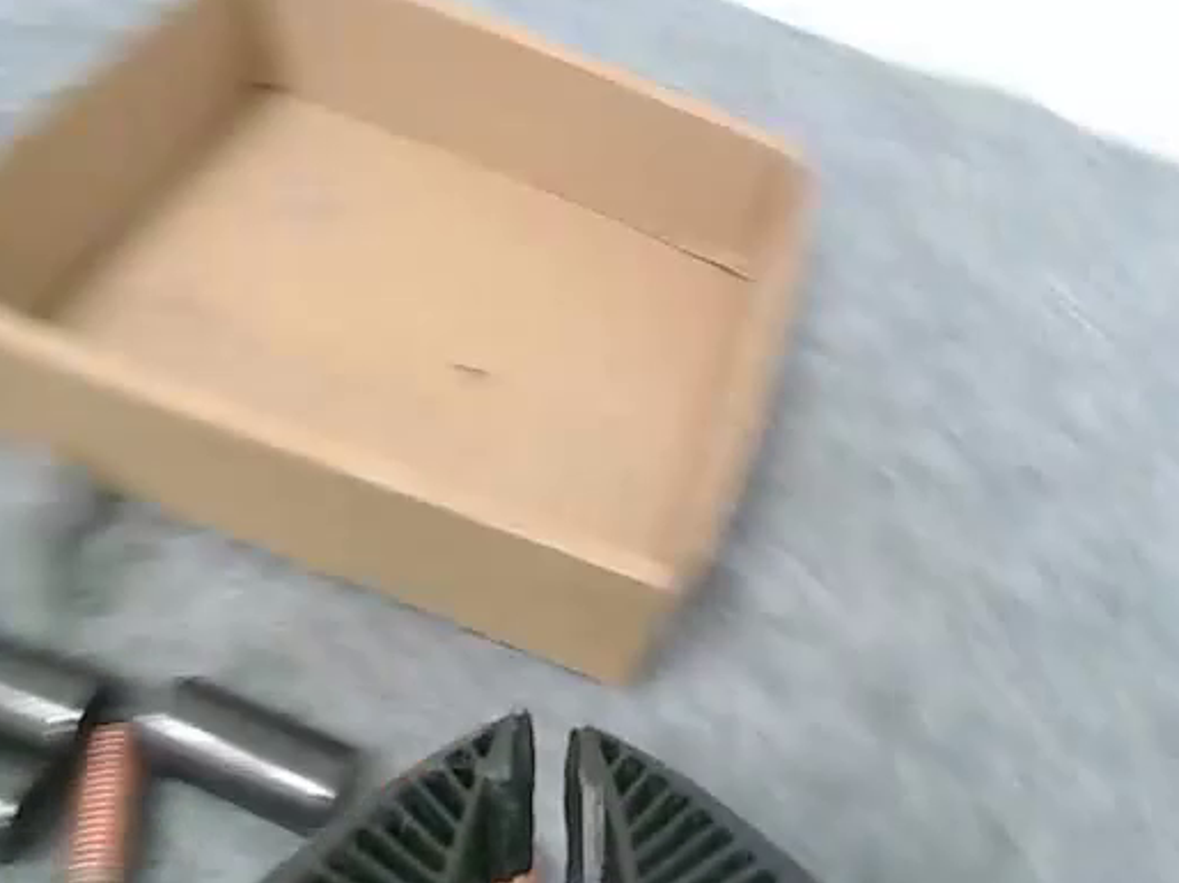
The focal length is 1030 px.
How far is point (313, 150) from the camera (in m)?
0.319
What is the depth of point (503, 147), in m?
0.323
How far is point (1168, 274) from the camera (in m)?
0.415
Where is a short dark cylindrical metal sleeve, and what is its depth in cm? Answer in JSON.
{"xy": [251, 755], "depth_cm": 18.8}
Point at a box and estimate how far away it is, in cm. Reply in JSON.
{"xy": [379, 285], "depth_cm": 29.3}
